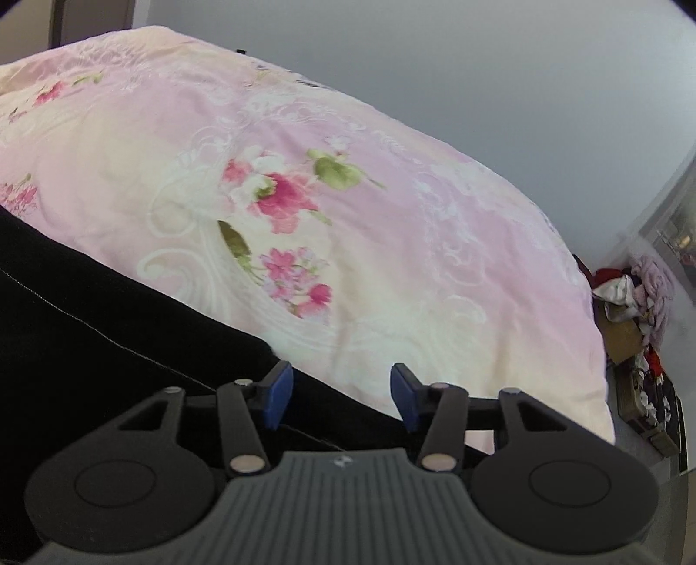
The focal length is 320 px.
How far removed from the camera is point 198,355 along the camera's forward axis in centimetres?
14.6

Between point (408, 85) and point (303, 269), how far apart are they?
136.8 cm

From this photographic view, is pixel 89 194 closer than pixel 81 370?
No

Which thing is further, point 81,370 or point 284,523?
point 81,370

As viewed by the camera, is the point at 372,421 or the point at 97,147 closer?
the point at 372,421

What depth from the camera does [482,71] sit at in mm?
1043

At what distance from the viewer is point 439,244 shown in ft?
0.947

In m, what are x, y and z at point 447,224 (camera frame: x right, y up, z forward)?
(0.098, 0.069, 0.312)

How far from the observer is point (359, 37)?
1.120m

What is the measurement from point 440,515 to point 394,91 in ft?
5.074

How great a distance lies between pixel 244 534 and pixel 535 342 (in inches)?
10.69

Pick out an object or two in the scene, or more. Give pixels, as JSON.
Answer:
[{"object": "pants", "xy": [108, 347]}]

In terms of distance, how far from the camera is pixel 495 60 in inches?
38.81

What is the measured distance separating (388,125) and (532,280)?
32.8 centimetres

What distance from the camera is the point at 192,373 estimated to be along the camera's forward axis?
5.60 inches

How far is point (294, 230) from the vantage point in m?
0.247

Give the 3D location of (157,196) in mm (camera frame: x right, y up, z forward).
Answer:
(-160, 80, 225)

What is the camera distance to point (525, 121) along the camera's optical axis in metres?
1.115
